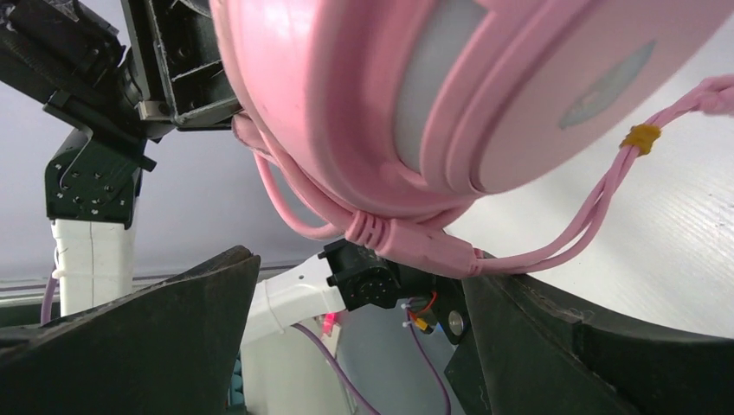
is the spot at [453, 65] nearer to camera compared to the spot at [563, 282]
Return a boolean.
true
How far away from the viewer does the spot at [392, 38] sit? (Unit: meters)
0.062
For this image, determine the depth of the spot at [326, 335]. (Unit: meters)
0.954
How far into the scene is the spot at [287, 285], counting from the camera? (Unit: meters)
0.449
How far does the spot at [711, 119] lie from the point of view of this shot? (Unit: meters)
0.228
